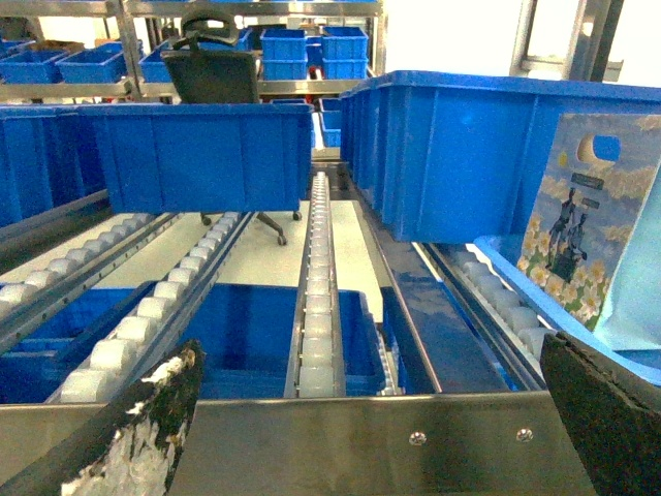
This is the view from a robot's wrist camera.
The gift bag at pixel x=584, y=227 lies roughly 10.5 in from the fingertips.
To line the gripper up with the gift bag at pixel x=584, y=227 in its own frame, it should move 6.7 in right and 2.5 in down.
